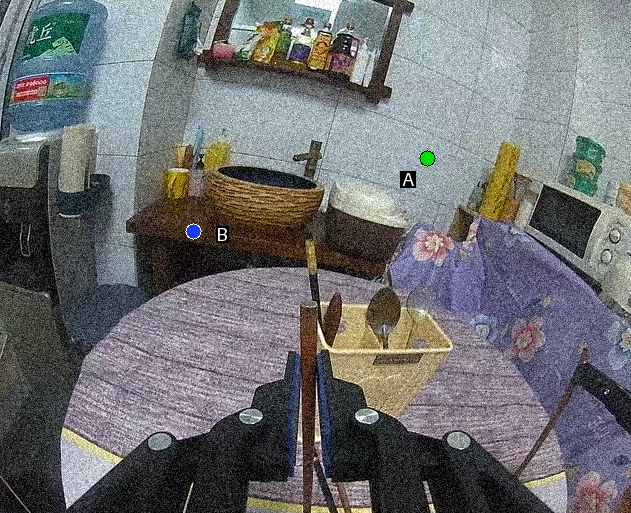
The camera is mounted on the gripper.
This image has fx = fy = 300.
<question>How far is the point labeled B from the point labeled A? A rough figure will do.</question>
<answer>Roughly 102 centimetres.</answer>
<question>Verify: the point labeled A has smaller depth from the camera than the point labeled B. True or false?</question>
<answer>False.</answer>
